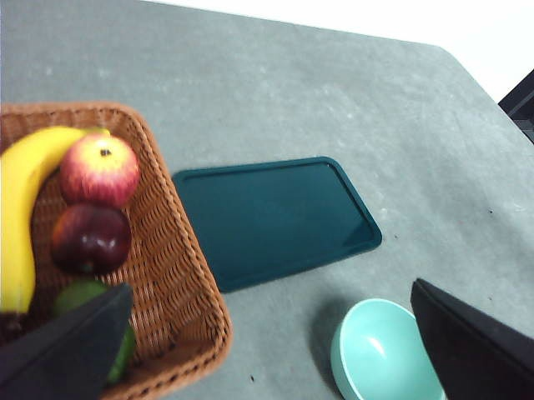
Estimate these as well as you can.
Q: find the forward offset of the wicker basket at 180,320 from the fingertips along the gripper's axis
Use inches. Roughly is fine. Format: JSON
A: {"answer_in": 7}
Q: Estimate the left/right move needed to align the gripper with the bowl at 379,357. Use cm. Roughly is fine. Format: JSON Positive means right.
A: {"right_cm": 12}
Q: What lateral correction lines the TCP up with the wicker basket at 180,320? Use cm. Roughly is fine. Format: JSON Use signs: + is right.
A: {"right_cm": -8}
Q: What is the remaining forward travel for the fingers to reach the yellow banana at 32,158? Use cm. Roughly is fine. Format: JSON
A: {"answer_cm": 23}
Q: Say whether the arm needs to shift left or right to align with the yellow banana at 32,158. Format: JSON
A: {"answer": "left"}
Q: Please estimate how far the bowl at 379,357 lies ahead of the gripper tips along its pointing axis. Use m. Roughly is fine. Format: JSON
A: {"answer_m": 0.23}
